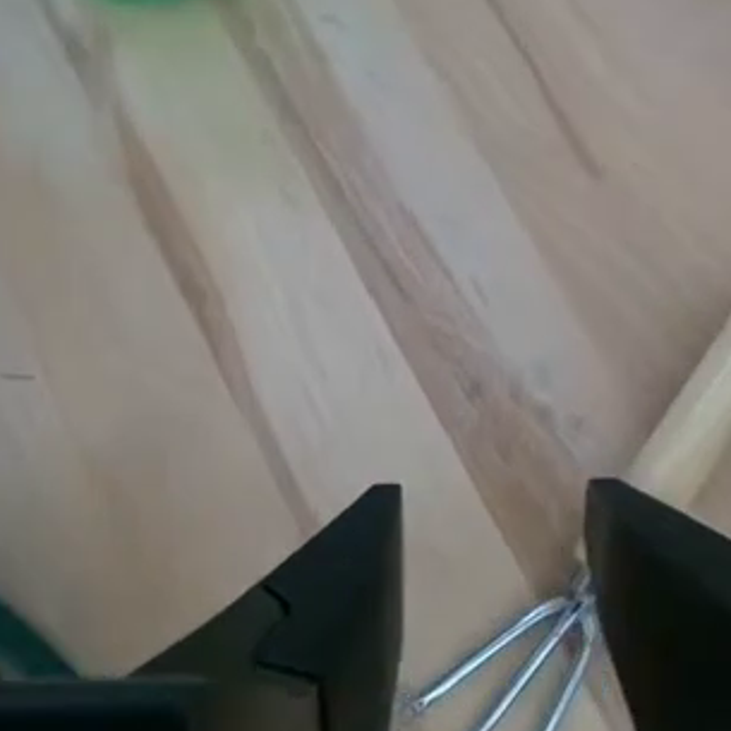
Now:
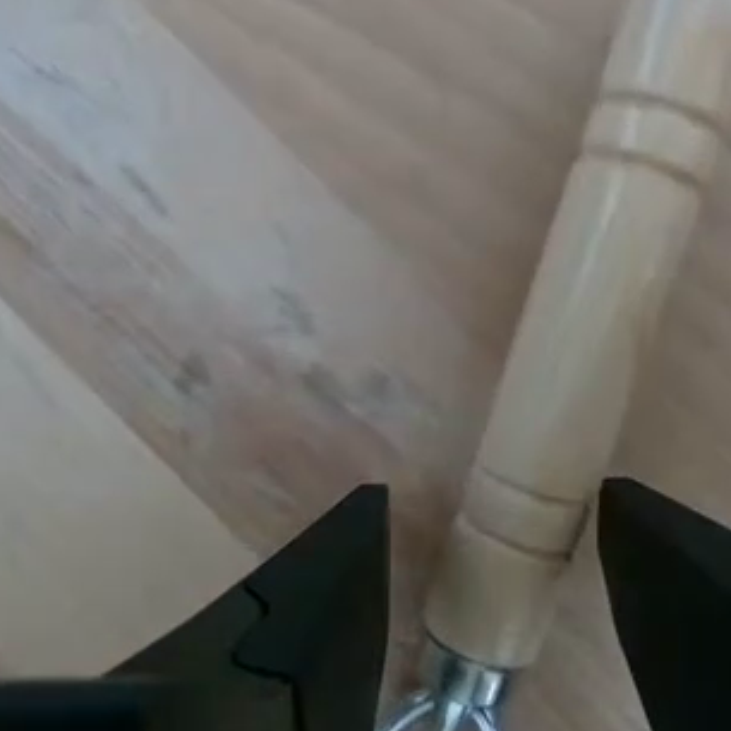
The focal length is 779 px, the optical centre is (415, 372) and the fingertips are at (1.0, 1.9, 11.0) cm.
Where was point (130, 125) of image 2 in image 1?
[482, 257]
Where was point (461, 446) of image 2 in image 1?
[611, 469]
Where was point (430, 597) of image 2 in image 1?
[578, 542]
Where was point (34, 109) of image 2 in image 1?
[435, 233]
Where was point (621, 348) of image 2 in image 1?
[715, 435]
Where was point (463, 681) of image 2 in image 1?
[576, 598]
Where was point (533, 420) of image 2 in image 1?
[660, 464]
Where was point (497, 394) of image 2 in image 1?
[643, 446]
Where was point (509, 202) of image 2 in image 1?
[673, 348]
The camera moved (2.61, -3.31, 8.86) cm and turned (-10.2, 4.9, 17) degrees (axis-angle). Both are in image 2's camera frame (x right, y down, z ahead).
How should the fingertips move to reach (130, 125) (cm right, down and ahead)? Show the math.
Match in image 1: (482, 257)
Lens distortion: small
Corrected for the turn = (482, 257) rotated by (10.2, -4.9, -17) degrees = (358, 107)
Shift in x = 358 - 130 = 228 px
Pixels from centre = 358 - 415 = -57 px
Depth = (focal length · move right - pixels from centre · move ahead) / shift = (779 · 2.61 - (-57) · 8.86) / 228 = (2033.19 - (-505.02)) / 228 = 2538.21 / 228 = 11.1 cm
Right of the camera = (x - centre x) · depth / focal length = (130 - 415) · 11.1 / 779 = -4.1 cm
Down from the camera = (y - centre y) · depth / focal length = (125 - 372) · 11.1 / 779 = -3.5 cm
Offset = (right, down, depth) - fingertips = (-4.1, -3.5, 11.1) - (1.0, 1.9, 11.0) = (-5.1, -5.4, 0.1) cm
Between the fingers? no
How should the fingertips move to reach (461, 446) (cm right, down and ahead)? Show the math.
Match in image 1: (611, 469)
Lens distortion: small
Corrected for the turn = (611, 469) rotated by (10.2, -4.9, -17) degrees = (541, 281)
Shift in y = 281 - 446 = -165 px
Pixels from centre = 281 - 372 = -91 px
Depth = (focal length · move down - pixels from centre · move ahead) / shift = (779 · (-3.31) - (-91) · 8.86) / (-165) = (-2578.49 - (-806.26)) / (-165) = -1772.23 / (-165) = 10.7 cm
Right of the camera = (x - centre x) · depth / focal length = (461 - 415) · 10.7 / 779 = 0.6 cm
Down from the camera = (y - centre y) · depth / focal length = (446 - 372) · 10.7 / 779 = 1.0 cm
Offset = (right, down, depth) - fingertips = (0.6, 1.0, 10.7) - (1.0, 1.9, 11.0) = (-0.4, -0.9, -0.3) cm
Between the fingers? yes
